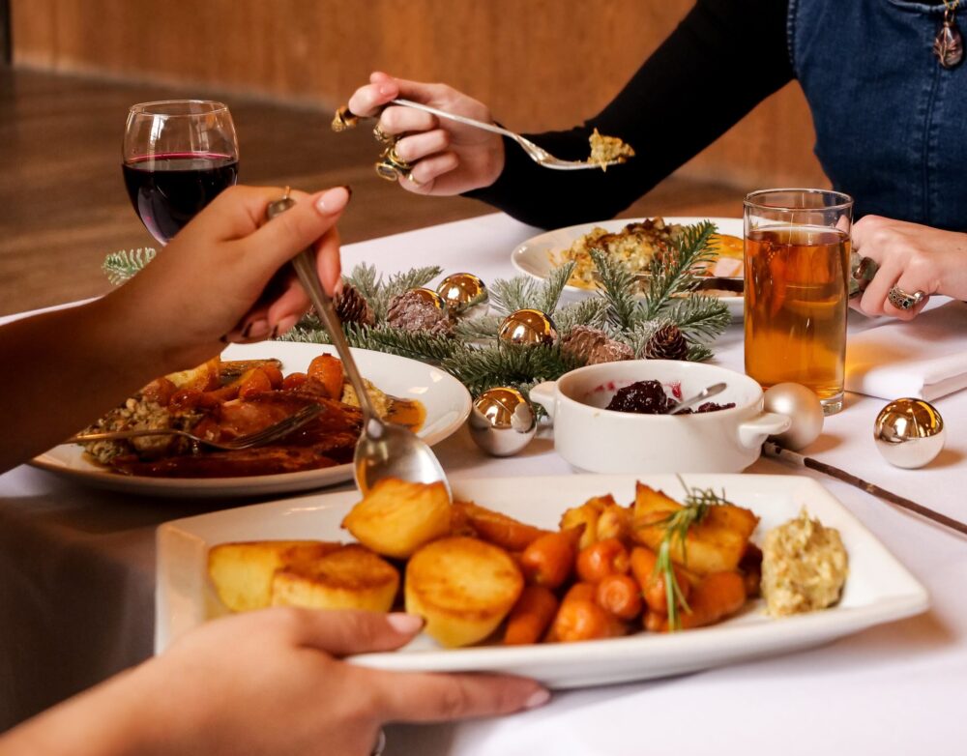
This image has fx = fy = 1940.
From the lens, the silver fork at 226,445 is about one hundred six centimetres away.
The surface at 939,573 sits ninety-four centimetres from the camera.
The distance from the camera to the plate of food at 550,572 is eighty-six centimetres.
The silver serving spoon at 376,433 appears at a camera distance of ninety-eight centimetres.
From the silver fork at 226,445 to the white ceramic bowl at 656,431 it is twenty-four centimetres.
